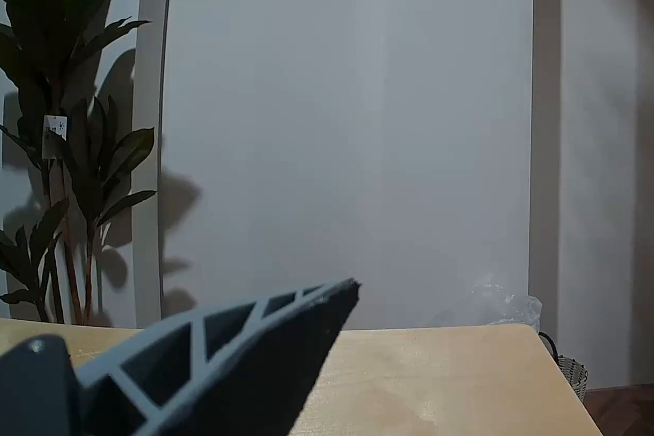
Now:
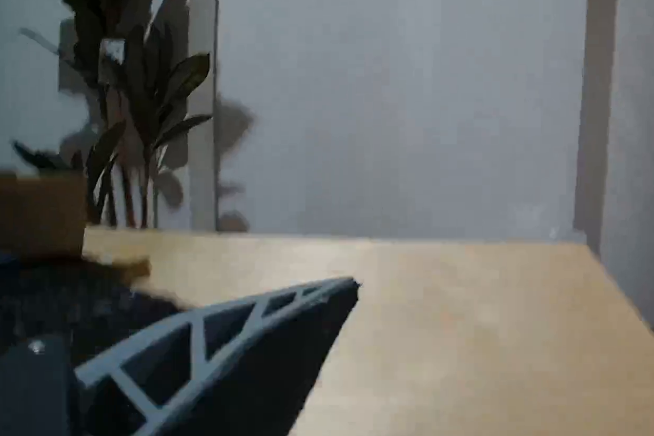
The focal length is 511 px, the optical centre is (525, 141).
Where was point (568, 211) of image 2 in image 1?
[522, 276]
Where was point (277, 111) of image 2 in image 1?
[223, 184]
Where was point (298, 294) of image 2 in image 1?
on the gripper
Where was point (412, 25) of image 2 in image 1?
[361, 95]
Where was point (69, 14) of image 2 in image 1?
[12, 89]
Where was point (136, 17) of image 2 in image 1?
[80, 91]
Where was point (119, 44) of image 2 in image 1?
[62, 120]
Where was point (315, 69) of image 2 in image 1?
[261, 141]
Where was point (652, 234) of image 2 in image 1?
[608, 293]
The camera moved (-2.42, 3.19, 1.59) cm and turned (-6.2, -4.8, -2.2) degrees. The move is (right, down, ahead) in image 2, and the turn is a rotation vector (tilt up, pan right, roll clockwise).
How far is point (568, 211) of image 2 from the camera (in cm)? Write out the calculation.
Match in image 1: (522, 276)
Lens distortion: small
Without the rotation = (522, 276) rotated by (6.2, 4.8, 2.2) degrees = (560, 219)
Parallax in x = 560 - 568 = -8 px, too small to triangulate
Estimated depth ≈ 176.3 cm
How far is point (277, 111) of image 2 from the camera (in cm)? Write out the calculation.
Match in image 1: (223, 184)
Lens distortion: too large to triangulate
Estimated depth ≈ 177.9 cm
